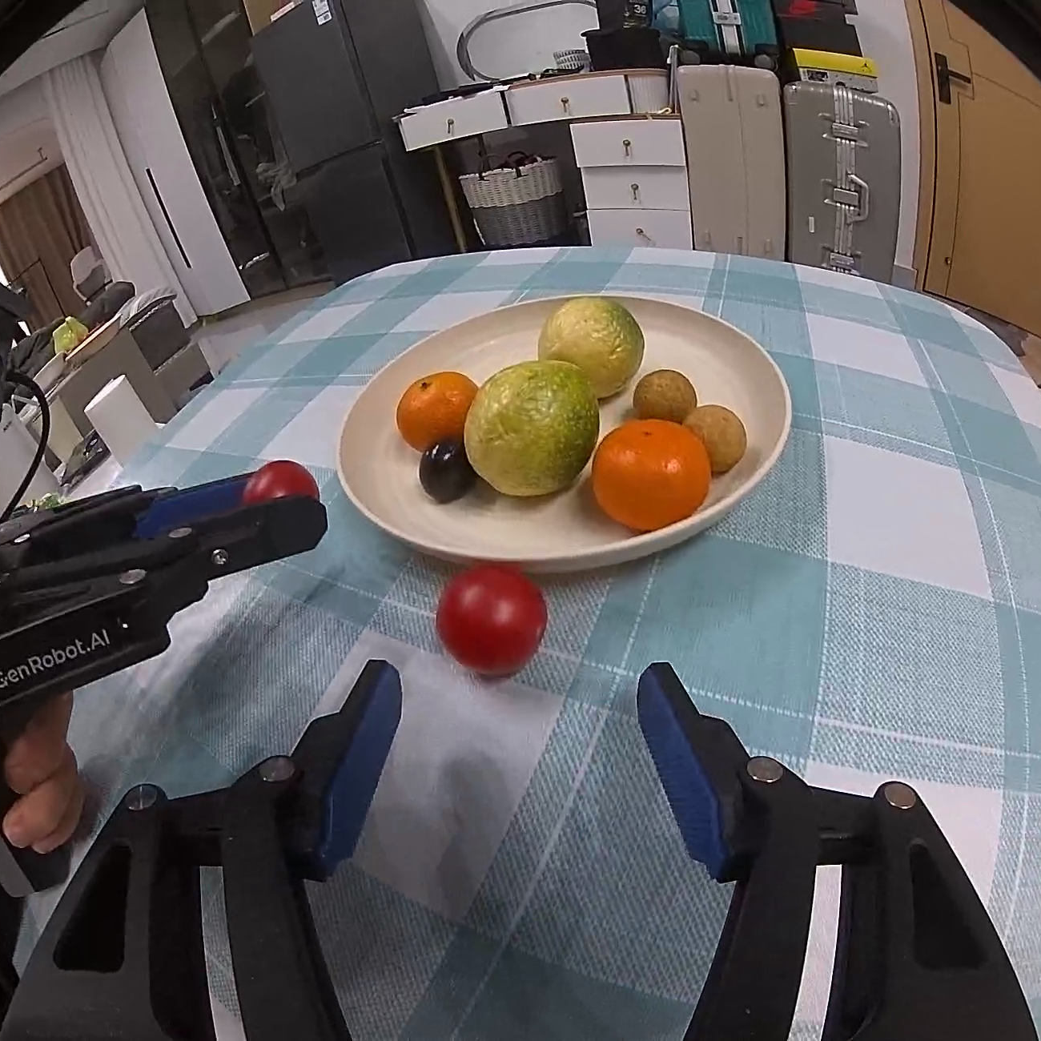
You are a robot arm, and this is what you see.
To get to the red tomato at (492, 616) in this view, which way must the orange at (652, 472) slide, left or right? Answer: left
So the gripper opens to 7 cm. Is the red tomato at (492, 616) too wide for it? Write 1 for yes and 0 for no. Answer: 0
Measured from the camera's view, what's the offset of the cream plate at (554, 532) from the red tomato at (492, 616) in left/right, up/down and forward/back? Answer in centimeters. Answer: right 2.2, up 2.6, forward 5.1
